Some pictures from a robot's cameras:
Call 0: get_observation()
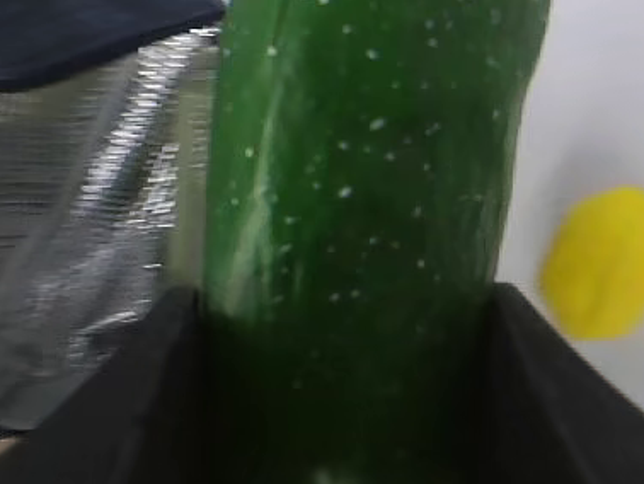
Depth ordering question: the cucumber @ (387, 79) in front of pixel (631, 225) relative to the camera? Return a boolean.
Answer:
true
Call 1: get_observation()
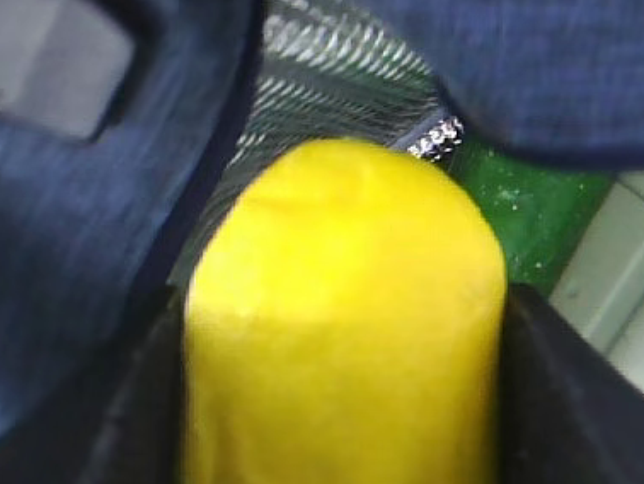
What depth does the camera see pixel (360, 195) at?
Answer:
4.4 inches
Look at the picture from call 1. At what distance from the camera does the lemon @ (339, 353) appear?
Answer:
4.1 inches
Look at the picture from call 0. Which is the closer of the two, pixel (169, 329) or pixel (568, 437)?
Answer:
pixel (568, 437)
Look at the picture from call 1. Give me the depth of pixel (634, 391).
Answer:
3.5 inches
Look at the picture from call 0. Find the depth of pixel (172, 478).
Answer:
3.8 inches
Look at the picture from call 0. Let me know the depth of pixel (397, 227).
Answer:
3.8 inches
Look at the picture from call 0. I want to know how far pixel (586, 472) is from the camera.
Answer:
2.9 inches
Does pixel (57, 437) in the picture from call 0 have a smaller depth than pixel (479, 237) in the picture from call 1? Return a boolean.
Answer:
true
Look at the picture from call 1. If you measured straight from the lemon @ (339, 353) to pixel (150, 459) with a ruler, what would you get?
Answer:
1.0 inches
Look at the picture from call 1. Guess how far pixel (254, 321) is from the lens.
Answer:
4.1 inches
